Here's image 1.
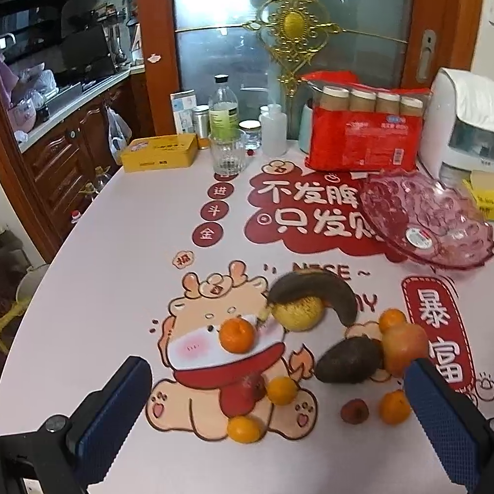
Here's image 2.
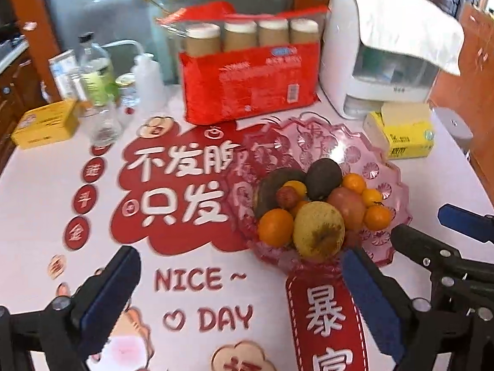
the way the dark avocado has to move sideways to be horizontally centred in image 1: left.
